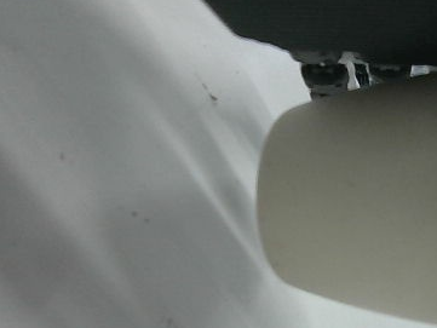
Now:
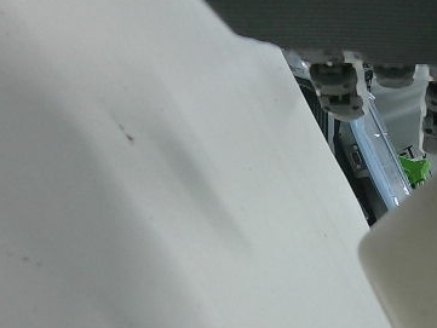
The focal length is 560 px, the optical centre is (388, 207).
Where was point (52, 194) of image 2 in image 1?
[152, 148]
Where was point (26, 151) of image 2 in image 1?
[125, 102]
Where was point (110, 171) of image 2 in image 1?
[200, 130]
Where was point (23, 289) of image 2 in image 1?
[135, 245]
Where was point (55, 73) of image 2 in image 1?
[144, 25]
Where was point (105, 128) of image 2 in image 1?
[192, 86]
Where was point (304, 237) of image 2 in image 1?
hidden
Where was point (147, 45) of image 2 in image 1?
hidden
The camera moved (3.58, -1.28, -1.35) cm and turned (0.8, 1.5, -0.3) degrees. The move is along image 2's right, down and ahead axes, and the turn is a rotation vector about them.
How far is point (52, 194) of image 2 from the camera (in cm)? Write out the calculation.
Match in image 1: (152, 148)
Lens distortion: small
Corrected for the turn = (152, 148) rotated by (-0.8, -1.5, 0.3) degrees = (135, 154)
Disparity in x = 135 - 52 = 83 px
Pixels from centre = 135 - 388 = -253 px
Depth = (focal length * move right - pixels from centre * move ahead) / disparity = (560 * 3.58 - (-253) * (-1.35)) / 83 = (2004.8 - 341.55) / 83 = 1663.25 / 83 = 20.0 cm
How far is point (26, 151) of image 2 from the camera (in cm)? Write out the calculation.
Match in image 1: (125, 102)
Lens distortion: small
Corrected for the turn = (125, 102) rotated by (-0.8, -1.5, 0.3) degrees = (108, 107)
Disparity in x = 108 - 26 = 82 px
Pixels from centre = 108 - 388 = -280 px
Depth = (focal length * move right - pixels from centre * move ahead) / disparity = (560 * 3.58 - (-280) * (-1.35)) / 82 = (2004.8 - 378) / 82 = 1626.8 / 82 = 19.8 cm
